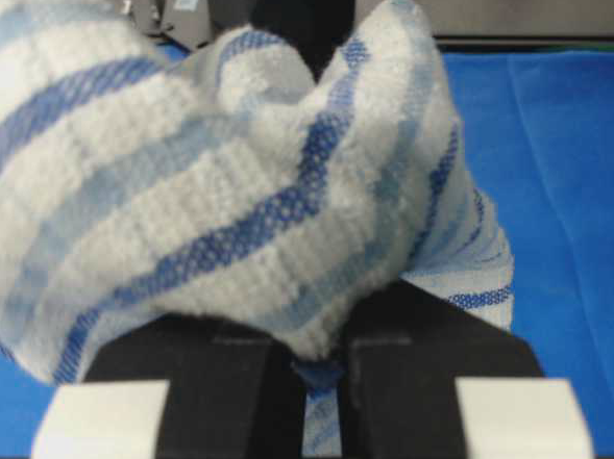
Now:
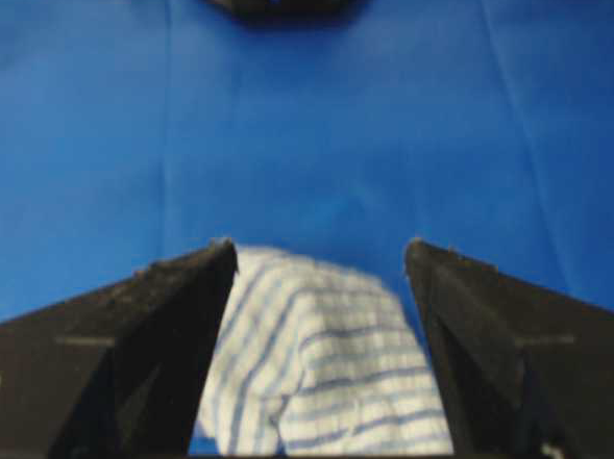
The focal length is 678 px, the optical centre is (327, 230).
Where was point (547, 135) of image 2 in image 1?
[590, 232]
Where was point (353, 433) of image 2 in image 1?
out of view
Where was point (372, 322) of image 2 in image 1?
out of view
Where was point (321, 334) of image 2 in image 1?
out of view
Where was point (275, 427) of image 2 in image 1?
out of view
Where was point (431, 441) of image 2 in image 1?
out of view
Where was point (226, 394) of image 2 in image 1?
out of view
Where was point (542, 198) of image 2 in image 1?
[587, 311]
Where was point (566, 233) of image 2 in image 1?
out of view
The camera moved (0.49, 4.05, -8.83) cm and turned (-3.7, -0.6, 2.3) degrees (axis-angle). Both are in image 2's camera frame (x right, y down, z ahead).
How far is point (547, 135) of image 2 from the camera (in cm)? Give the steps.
In image 1: (590, 232)
Lens distortion: small
Without the rotation = (590, 232) rotated by (3.7, 0.6, -2.3) degrees = (598, 177)
Parallax in x = 598 − 547 = 51 px
Pixels from centre = 598 − 327 = 271 px
Depth = (focal length × move right − pixels from centre × move ahead) / parallax = (678 × 0.49 − 271 × (-8.83)) / 51 = (332.22 − (-2392.93)) / 51 = 2725.15 / 51 = 53.4 cm
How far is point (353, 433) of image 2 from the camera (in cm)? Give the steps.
In image 1: out of view, so can't triangulate
Depth by eye ≈ 36.3 cm
